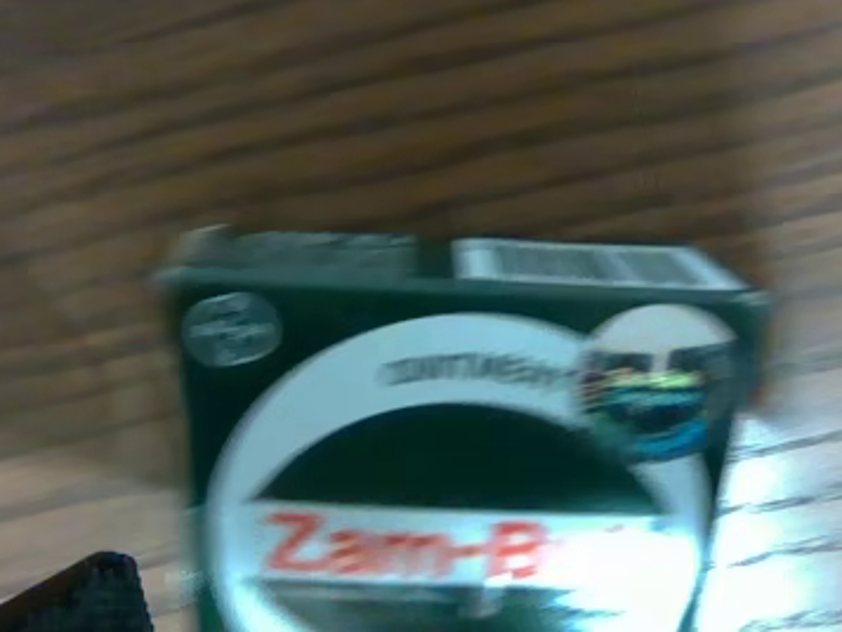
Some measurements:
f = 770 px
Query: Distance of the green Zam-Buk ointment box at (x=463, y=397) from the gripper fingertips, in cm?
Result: 3cm
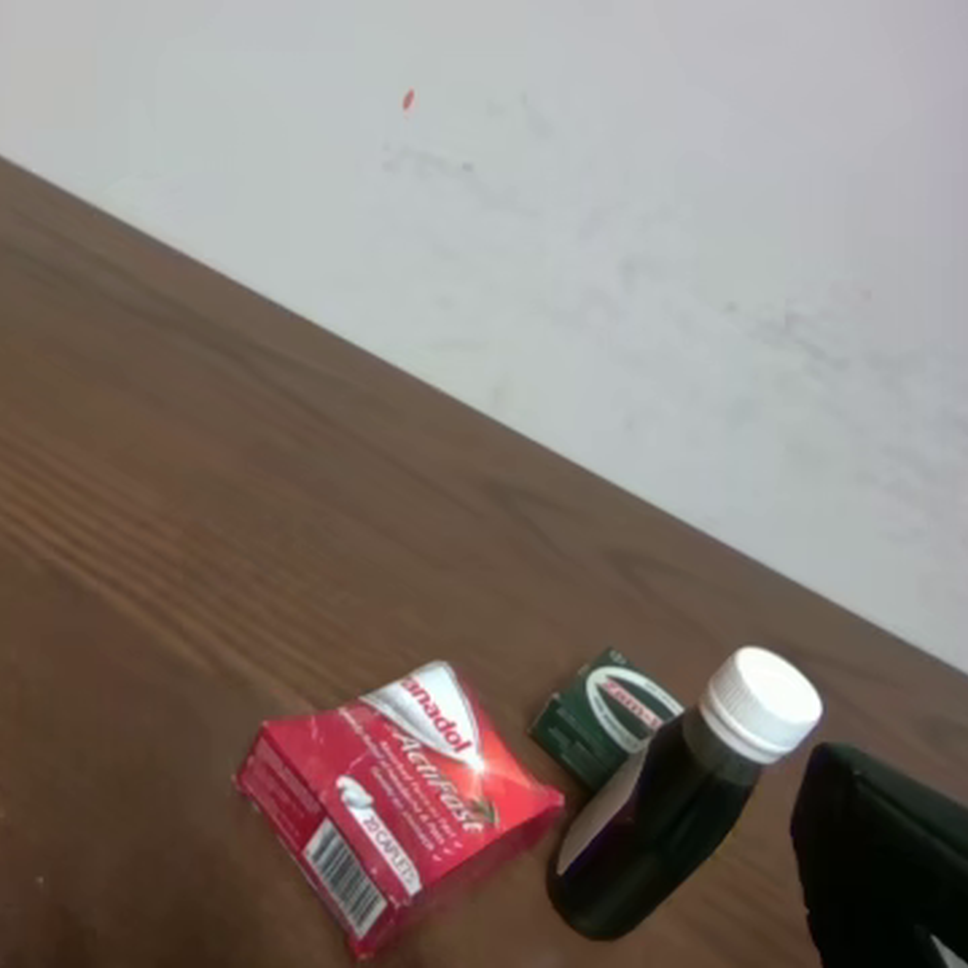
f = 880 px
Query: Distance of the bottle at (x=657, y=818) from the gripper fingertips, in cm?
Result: 22cm
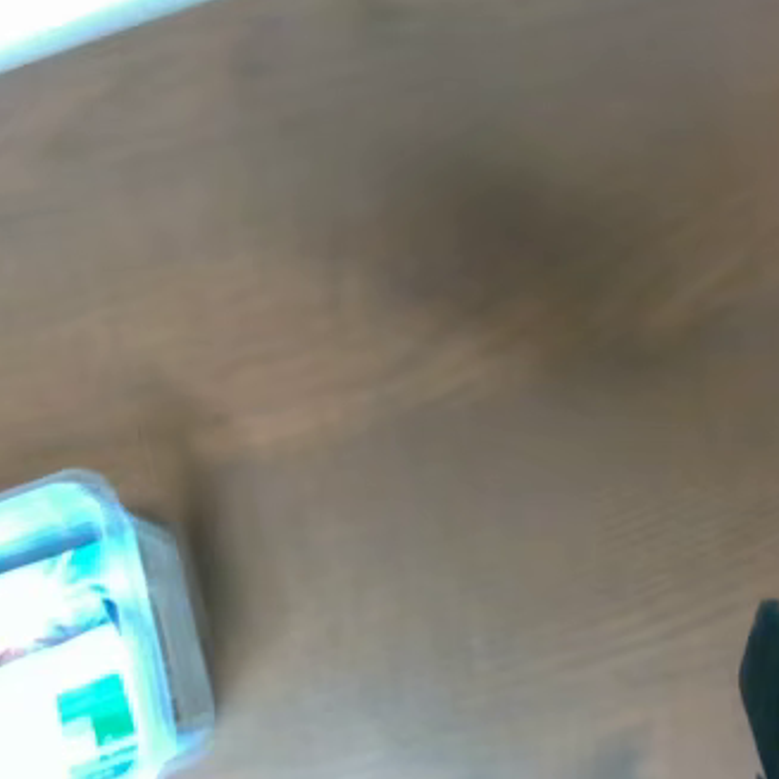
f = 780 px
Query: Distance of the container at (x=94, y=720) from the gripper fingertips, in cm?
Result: 30cm
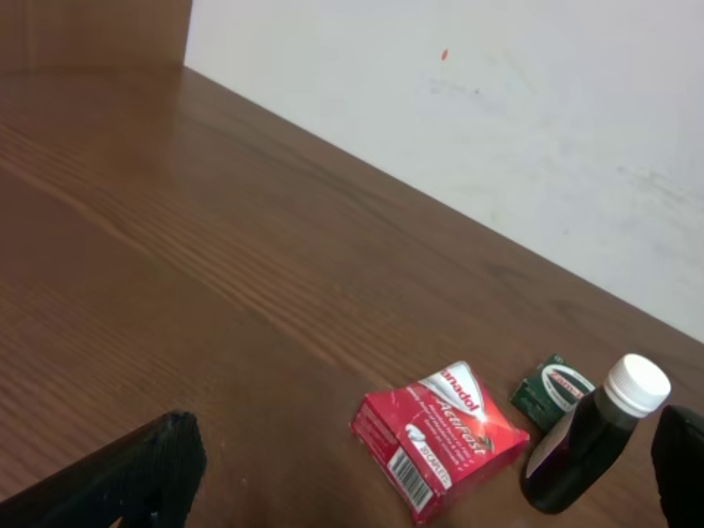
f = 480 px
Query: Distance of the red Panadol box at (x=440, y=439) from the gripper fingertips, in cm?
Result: 18cm
